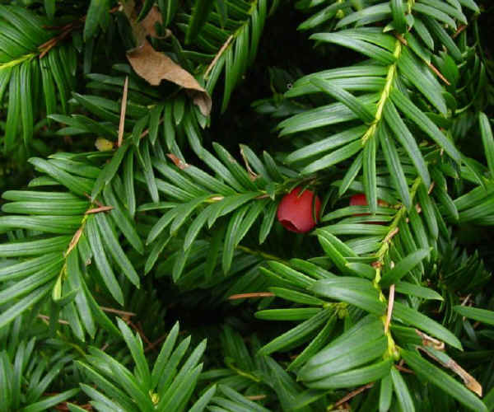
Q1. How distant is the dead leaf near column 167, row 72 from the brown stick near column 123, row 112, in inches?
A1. Around 0.6in.

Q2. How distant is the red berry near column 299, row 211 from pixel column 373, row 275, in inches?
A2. Around 1.3in.

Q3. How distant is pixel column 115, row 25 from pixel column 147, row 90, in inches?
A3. Around 0.8in.

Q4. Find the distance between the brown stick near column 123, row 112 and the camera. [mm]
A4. Around 202mm.

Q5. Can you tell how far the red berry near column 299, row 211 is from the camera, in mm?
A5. Around 195mm.

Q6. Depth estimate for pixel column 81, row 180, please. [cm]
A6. Around 19.5cm.

